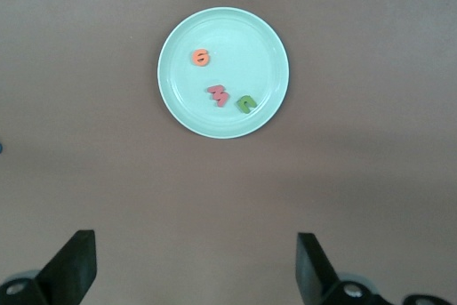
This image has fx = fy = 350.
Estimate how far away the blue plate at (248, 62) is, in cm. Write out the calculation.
Actual size ≈ 19.9 cm
Edges: (223, 7), (223, 138)
Size in the image = 138 − 7 = 131 px
Depth = focal length × actual size ÷ size in the image = 350 × 19.9 ÷ 131 = 53.2 cm
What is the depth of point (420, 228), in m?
0.595
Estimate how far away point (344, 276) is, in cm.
61.1
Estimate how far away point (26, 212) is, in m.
0.595
